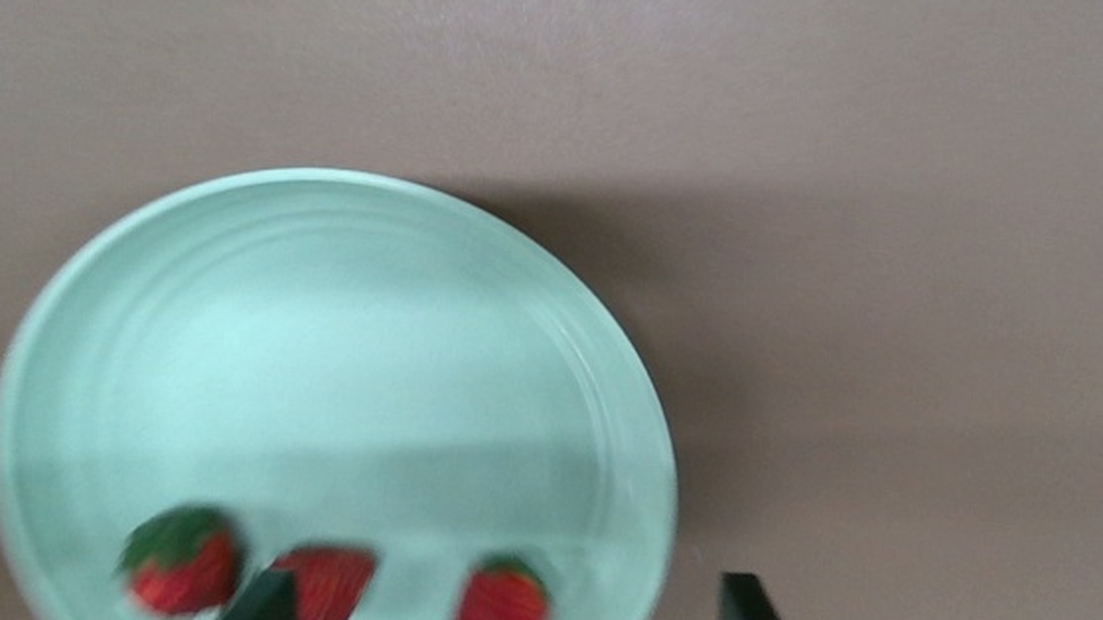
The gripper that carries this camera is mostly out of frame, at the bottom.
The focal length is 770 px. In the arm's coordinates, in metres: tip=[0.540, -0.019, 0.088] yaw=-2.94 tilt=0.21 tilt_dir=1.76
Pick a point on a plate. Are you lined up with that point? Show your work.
Plate: at (346, 287)
Where the gripper would land: (526, 424)
Gap right in the image ≈ -0.054 m
Gap up in the image ≈ 0.046 m
Image right, in the arm's axes = (cos(yaw), sin(yaw)) = (cos(-2.94), sin(-2.94)) = (-0.980, -0.200)
Image up, in the arm's axes = (-sin(yaw), cos(yaw)) = (0.200, -0.980)
Move = gap right · image right + gap up · image up = -0.054 · (-0.980, -0.200) + 0.046 · (0.200, -0.980) = (0.062, -0.034) m
New position = tip + move = (0.540, -0.019) + (0.062, -0.034) = (0.602, -0.053) m
Length of the move = √(0.062² + (-0.034)²) = 0.071 m
Lined up (within 0.02 m)? 0.071 ≥ 0.02, so no
